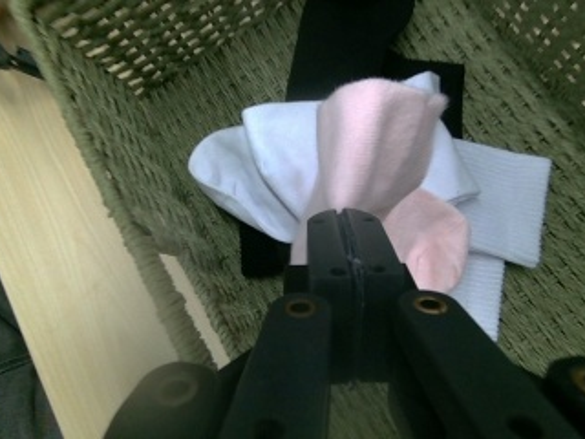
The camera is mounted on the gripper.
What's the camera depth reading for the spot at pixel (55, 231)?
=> 313 mm.
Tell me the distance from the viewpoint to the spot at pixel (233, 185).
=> 265 mm.
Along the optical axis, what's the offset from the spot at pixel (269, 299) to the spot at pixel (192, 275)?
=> -57 mm.
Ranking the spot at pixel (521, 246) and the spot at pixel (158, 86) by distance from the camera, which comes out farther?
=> The spot at pixel (158, 86).
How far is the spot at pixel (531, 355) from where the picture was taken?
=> 233 mm.
